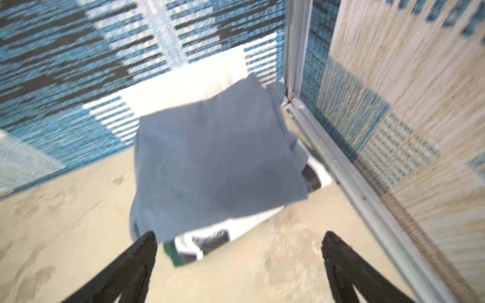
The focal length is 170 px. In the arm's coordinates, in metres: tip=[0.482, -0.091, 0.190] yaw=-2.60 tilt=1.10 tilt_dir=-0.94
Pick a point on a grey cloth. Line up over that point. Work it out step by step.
Grey cloth: at (221, 158)
Spot straight below the gripper: (260, 267)
Gap right in the image ≈ -0.038 m
Gap up in the image ≈ 0.114 m
Image right, in the arm's axes = (cos(yaw), sin(yaw)) = (cos(-2.60), sin(-2.60)) = (-0.857, -0.516)
Image up, in the arm's axes = (-sin(yaw), cos(yaw)) = (0.516, -0.857)
Move = gap right · image right + gap up · image up = -0.038 · (-0.857, -0.516) + 0.114 · (0.516, -0.857) = (0.091, -0.078) m
New position = tip + move = (0.482, -0.091) + (0.091, -0.078) = (0.573, -0.169) m
Distance to move = √(0.091² + (-0.078)²) = 0.120 m
Already lined up (within 0.02 m)? 0.120 ≥ 0.02, so no
